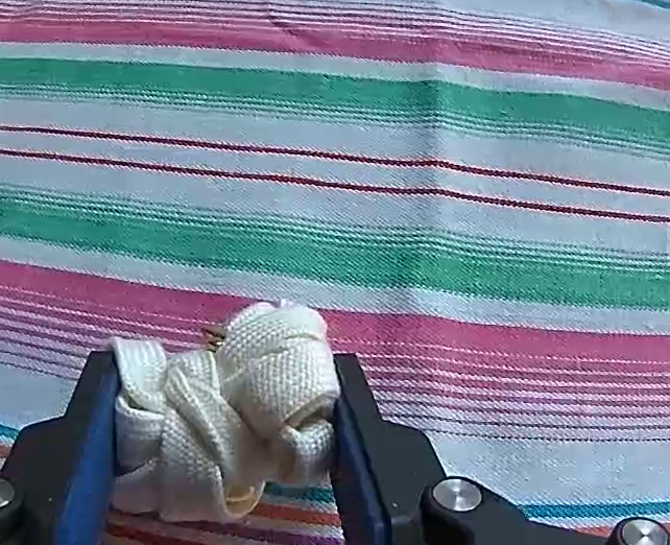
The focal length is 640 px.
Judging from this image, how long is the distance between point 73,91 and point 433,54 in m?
0.099

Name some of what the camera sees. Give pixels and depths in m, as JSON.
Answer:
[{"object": "striped tablecloth", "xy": [329, 99], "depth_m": 0.160}]

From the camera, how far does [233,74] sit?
0.531 ft

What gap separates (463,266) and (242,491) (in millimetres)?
69

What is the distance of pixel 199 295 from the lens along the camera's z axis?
0.453ft

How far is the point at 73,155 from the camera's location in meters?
0.151

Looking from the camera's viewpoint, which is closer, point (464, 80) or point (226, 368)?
point (226, 368)

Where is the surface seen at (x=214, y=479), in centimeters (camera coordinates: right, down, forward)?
(-2.0, 3.6, 10.5)

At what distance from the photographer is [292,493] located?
12.1 centimetres

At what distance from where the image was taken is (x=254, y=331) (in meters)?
0.114

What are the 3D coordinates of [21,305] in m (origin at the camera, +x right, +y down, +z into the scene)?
(-0.071, 0.009, 0.134)

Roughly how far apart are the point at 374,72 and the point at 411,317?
0.219ft

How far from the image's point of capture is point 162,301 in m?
0.137

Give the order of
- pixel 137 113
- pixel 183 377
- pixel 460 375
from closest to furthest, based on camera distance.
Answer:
pixel 183 377
pixel 460 375
pixel 137 113

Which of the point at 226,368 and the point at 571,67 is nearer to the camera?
the point at 226,368

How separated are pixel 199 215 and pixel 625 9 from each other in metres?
0.146

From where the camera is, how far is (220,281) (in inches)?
5.49

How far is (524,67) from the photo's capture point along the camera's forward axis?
0.544 ft
